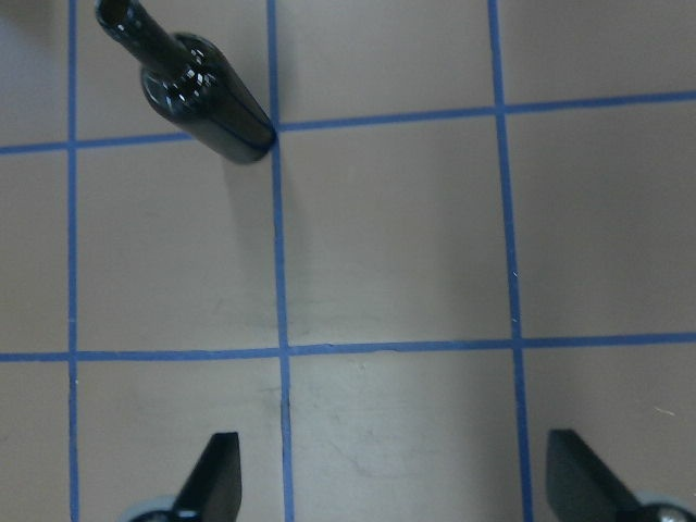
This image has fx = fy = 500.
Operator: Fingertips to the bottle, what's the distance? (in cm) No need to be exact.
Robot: 31 cm
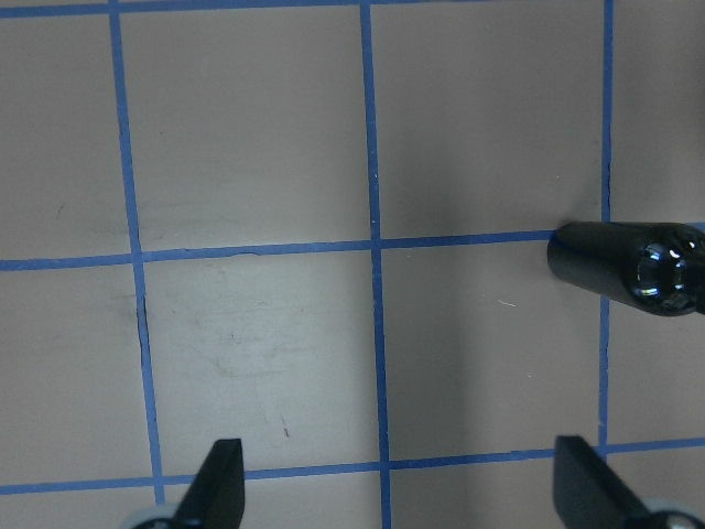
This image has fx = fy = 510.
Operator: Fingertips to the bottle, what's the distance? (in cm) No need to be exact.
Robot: 30 cm
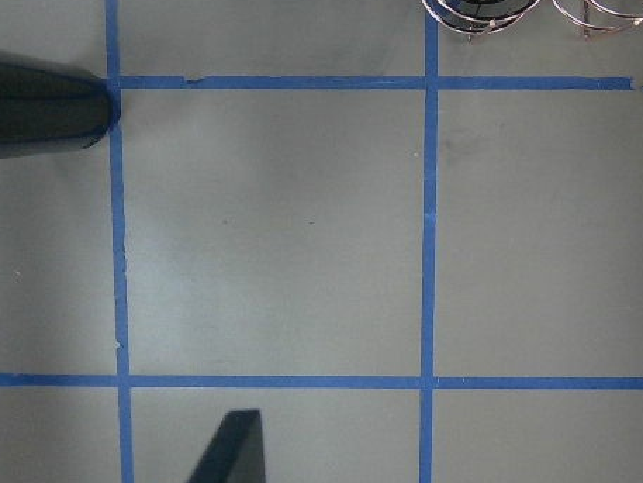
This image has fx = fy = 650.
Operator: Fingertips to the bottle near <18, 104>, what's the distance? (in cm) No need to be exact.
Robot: 34 cm
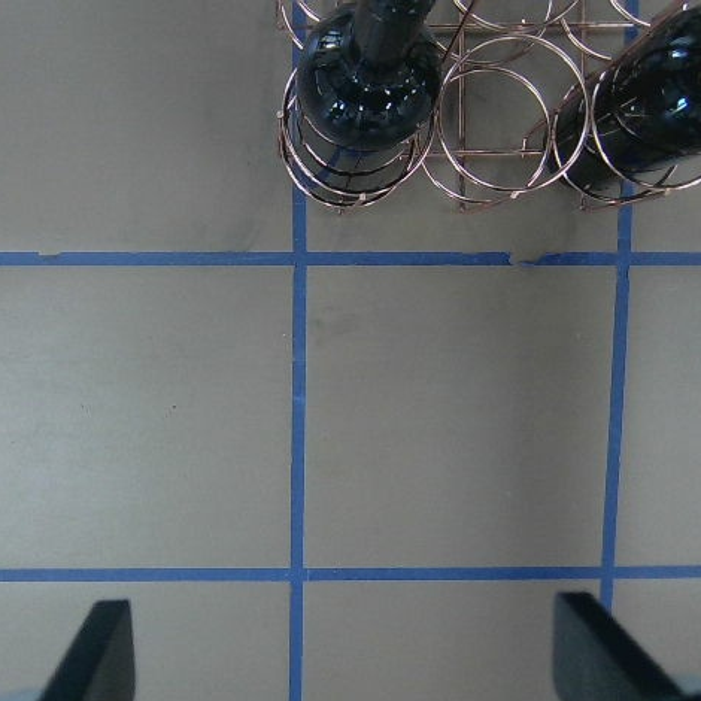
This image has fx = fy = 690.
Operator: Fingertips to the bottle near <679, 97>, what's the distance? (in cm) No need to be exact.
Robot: 31 cm
